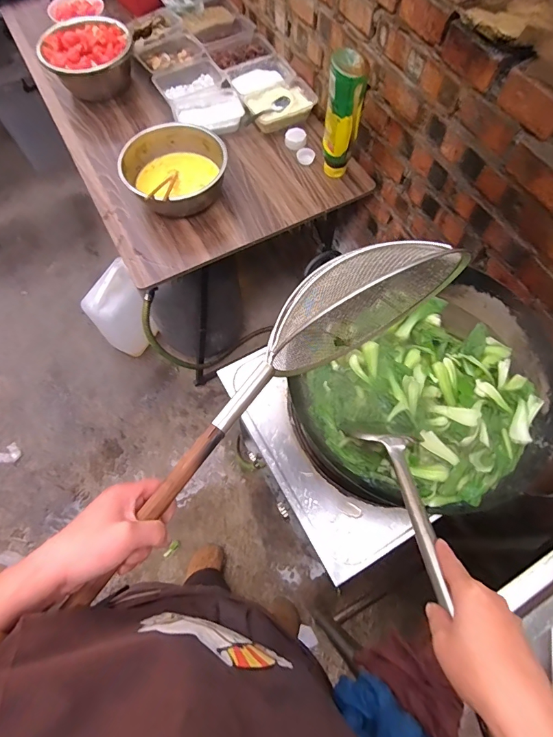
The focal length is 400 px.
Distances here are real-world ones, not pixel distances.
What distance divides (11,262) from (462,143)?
1.763 m

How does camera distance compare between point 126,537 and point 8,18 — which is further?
point 8,18

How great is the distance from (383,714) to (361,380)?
45.0cm

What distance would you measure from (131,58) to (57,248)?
888mm

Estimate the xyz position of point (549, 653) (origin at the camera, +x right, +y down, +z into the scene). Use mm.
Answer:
(500, 521, 738)

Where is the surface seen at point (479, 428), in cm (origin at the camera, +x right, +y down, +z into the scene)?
(32.4, 9.6, 64.4)

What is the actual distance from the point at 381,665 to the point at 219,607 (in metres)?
0.290

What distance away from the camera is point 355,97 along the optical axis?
78.2cm

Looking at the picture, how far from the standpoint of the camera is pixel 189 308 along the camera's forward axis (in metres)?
1.191

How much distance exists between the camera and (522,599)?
58.6 cm

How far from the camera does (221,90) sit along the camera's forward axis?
1041 millimetres

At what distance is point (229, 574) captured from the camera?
1.296m

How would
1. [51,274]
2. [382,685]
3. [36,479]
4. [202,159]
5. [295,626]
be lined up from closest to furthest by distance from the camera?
[382,685]
[202,159]
[295,626]
[36,479]
[51,274]

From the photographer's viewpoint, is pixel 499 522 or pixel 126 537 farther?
pixel 499 522

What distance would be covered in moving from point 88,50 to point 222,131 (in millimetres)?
404

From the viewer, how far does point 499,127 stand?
2.064 ft

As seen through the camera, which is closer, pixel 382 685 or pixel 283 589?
pixel 382 685

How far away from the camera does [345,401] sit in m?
0.681

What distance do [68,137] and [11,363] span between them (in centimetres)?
90.2

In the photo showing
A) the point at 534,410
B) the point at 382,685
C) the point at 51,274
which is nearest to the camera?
the point at 382,685

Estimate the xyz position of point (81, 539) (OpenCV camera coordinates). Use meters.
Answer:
(-0.160, 0.140, 0.331)

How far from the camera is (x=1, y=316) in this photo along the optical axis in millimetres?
1632

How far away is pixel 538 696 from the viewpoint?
0.270m
